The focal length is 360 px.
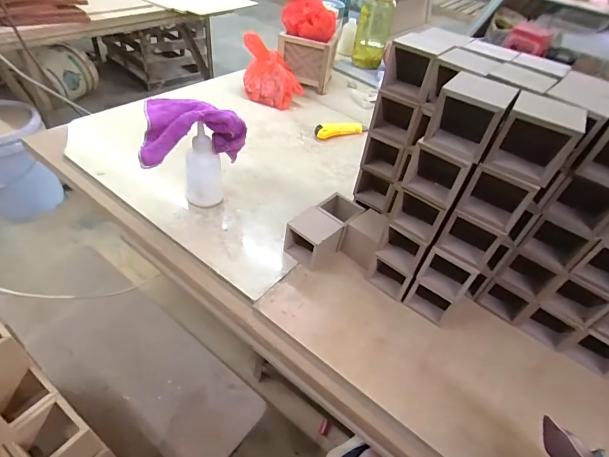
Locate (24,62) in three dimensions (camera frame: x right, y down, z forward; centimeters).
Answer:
(-95.0, -56.2, 123.3)

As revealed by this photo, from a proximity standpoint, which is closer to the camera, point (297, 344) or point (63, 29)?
point (297, 344)

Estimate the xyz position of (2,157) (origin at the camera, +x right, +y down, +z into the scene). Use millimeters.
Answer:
(-1055, -248, 1272)

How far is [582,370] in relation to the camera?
0.494m

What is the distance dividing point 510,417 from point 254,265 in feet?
1.264

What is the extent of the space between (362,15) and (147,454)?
1207mm

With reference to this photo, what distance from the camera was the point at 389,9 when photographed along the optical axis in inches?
42.72

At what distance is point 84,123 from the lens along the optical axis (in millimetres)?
757

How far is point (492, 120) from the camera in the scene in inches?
13.48

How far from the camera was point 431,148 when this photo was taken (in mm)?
385

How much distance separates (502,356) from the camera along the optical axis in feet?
1.629

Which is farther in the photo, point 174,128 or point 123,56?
point 123,56

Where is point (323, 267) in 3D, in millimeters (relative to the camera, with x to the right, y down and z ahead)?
(29, 58, 551)

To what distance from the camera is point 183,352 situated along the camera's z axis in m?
0.722

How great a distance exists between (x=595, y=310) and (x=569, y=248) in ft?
0.323

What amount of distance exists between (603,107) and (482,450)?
404mm

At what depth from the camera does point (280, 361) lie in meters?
0.476

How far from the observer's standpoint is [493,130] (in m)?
0.350

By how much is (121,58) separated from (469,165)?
8.922ft

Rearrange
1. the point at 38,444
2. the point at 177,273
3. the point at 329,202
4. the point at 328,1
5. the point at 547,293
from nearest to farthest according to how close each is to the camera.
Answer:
the point at 38,444 < the point at 547,293 < the point at 177,273 < the point at 329,202 < the point at 328,1

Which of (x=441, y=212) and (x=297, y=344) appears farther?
(x=297, y=344)

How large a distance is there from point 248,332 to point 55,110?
1.358 metres

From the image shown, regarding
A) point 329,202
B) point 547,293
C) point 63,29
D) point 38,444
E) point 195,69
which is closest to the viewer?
point 38,444
